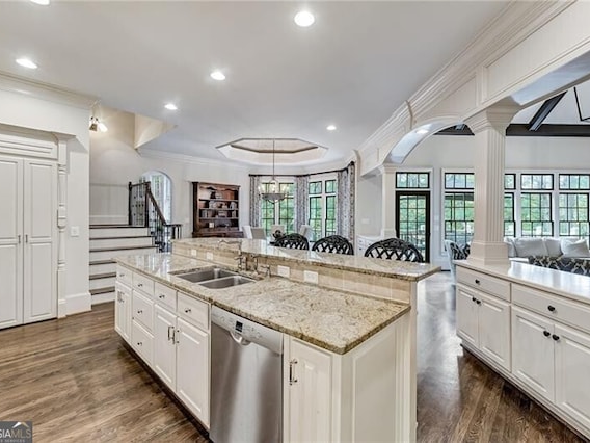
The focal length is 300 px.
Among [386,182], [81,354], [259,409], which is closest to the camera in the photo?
[259,409]

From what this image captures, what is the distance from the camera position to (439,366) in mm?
2815

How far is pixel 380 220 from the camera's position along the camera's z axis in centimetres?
781

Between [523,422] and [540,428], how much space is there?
9 cm

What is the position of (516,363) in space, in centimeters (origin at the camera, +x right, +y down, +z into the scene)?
(175, 112, 232)

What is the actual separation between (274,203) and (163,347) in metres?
7.72

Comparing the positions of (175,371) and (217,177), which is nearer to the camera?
(175,371)

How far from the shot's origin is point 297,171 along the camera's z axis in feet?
32.6

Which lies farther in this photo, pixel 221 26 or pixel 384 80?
pixel 384 80

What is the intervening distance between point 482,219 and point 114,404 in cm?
352

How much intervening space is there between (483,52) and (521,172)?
21.5ft

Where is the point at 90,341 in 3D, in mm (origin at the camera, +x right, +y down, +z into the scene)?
(-2217, 1304, 3288)

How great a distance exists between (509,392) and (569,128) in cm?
819

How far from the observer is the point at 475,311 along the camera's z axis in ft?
9.24

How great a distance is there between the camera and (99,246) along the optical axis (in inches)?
204

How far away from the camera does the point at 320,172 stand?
30.8ft

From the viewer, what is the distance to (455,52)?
2.85 m

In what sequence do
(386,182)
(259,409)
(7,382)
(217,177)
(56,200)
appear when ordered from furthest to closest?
(217,177), (386,182), (56,200), (7,382), (259,409)

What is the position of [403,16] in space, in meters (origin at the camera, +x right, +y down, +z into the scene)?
(0.87, -1.63, 2.36)

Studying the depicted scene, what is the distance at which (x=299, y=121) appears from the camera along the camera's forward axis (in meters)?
5.01

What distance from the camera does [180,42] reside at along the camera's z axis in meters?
2.78

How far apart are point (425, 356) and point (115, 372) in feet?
9.63
